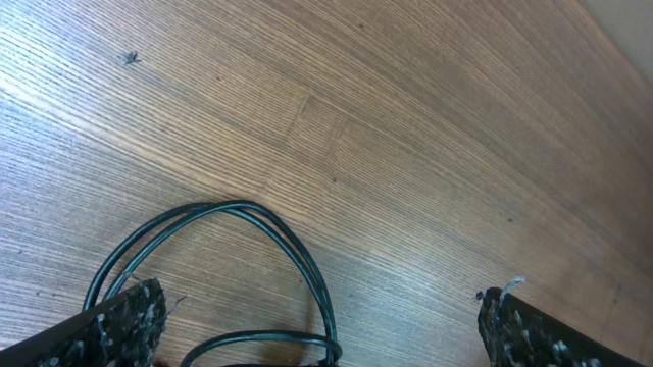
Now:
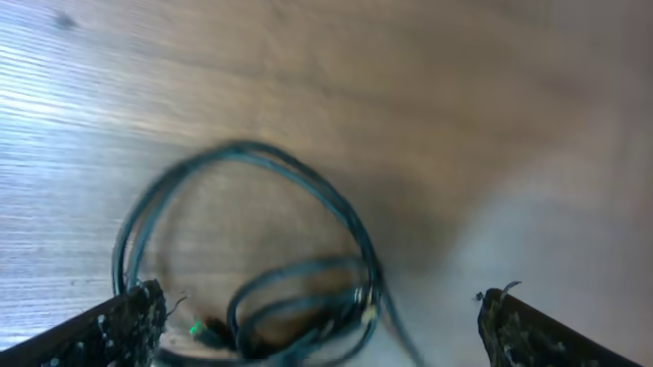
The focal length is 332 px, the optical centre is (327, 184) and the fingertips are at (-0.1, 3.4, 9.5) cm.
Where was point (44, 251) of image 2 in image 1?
[23, 254]
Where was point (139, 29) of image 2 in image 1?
[191, 81]
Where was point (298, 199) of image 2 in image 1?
[280, 264]
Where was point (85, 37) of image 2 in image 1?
[143, 74]
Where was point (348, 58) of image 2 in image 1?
[360, 156]
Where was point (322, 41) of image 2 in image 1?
[343, 137]
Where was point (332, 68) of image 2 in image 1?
[344, 161]
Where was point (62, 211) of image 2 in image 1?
[58, 220]
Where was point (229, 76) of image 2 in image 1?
[254, 142]
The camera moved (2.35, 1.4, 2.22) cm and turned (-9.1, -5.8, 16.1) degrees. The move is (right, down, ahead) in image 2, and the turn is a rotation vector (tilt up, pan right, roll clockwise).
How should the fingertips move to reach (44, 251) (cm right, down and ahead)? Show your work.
Same point in image 1: (23, 254)
Lens distortion: small
With the camera's turn undone = (23, 254) rotated by (9.1, 5.8, -16.1) degrees = (109, 265)
Disparity in x = 109 - 44 = 65 px
Pixels from centre = 109 - 327 = -218 px
Depth = (focal length × move right - pixels from centre × move ahead) / disparity = (332 × 2.35 - (-218) × 2.22) / 65 = (780.2 - (-483.96)) / 65 = 1264.16 / 65 = 19.4 cm
Right of the camera ≈ -16.8 cm
Down from the camera ≈ 4.0 cm
From the fingertips = (right, down, depth) - fingertips = (-16.8, 4.0, 19.4) - (-0.1, 3.4, 9.5) = (-16.7, 0.6, 9.9) cm
Between the fingers? no
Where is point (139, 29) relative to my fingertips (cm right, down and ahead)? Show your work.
Same point in image 1: (191, 81)
Lens distortion: small
With the camera's turn undone = (191, 81) rotated by (9.1, 5.8, -16.1) degrees = (192, 65)
Disparity in x = 192 - 139 = 53 px
Pixels from centre = 192 - 327 = -135 px
Depth = (focal length × move right - pixels from centre × move ahead) / disparity = (332 × 2.35 - (-135) × 2.22) / 53 = (780.2 - (-299.7)) / 53 = 1079.9 / 53 = 20.4 cm
Right of the camera ≈ -11.7 cm
Down from the camera ≈ -9.7 cm
From the fingertips = (right, down, depth) - fingertips = (-11.7, -9.7, 20.4) - (-0.1, 3.4, 9.5) = (-11.6, -13.1, 10.9) cm
Between the fingers? no
